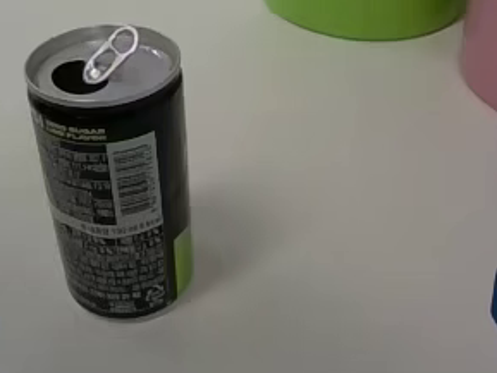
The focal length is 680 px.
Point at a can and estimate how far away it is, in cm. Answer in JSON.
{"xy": [116, 171], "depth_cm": 21.7}
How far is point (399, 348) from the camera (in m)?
0.25
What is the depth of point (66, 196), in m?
0.23
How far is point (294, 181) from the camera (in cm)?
33.3
